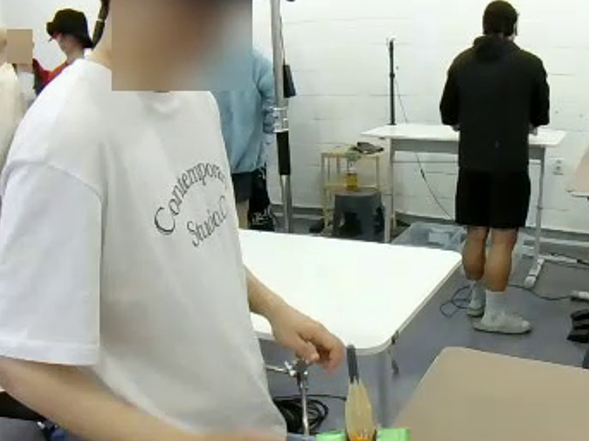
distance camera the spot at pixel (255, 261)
160.4 centimetres

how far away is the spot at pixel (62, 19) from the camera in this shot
304.4 centimetres

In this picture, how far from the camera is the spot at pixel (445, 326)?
310.3 centimetres

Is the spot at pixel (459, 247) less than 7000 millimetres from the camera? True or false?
true

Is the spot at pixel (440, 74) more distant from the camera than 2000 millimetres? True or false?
true

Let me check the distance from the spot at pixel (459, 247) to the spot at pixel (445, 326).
103.3 centimetres

